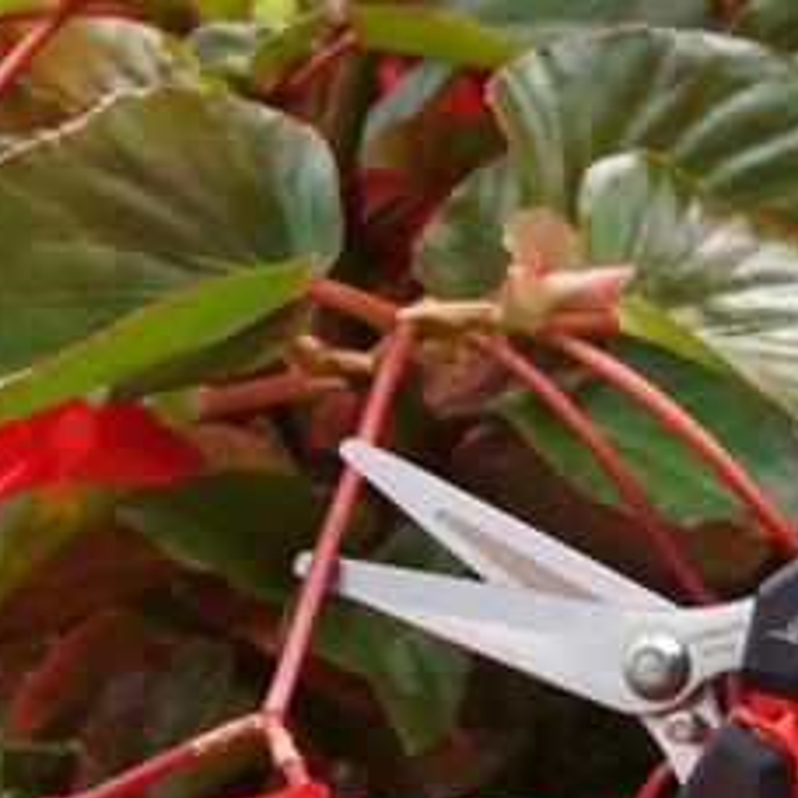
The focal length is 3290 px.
What is the real-world size of the pink flower stem at [334, 533] at its longest? Roughly is fine.
5 cm
Give me the range from the camera to the pink flower stem at [334, 533]. Roughly is fine.
40 cm
